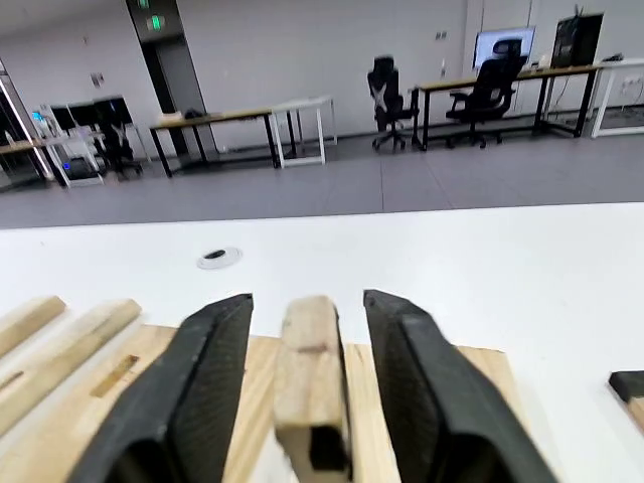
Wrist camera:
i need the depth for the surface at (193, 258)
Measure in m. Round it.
0.37 m or so.
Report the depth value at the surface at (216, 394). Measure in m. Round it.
That's 0.07 m.
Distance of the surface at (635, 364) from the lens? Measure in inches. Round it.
It's about 7 in away.
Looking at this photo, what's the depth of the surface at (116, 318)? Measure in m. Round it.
The camera is 0.28 m from the surface at (116, 318).
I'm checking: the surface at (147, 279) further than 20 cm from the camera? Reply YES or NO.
YES
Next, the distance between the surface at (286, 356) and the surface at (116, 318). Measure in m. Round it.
About 0.26 m.
